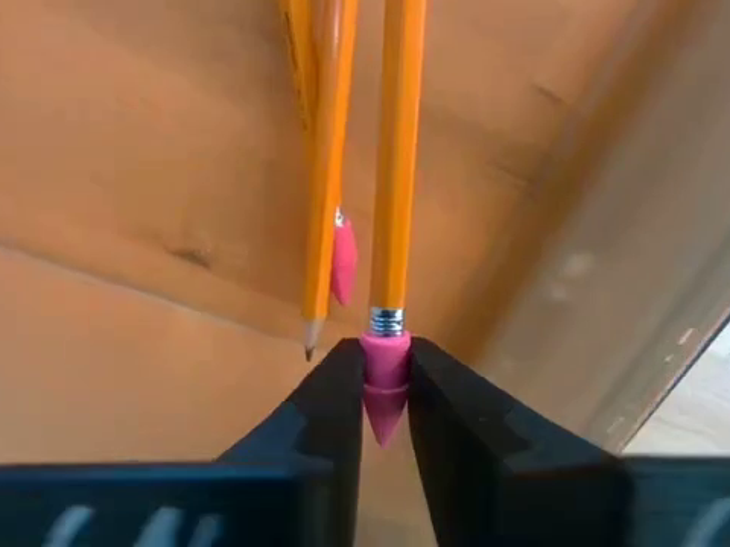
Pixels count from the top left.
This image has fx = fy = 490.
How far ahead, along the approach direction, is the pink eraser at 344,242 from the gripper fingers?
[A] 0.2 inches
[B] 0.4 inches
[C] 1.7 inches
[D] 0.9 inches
C
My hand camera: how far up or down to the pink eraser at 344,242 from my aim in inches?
0.5 inches up.
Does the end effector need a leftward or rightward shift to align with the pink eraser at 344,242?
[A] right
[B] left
B
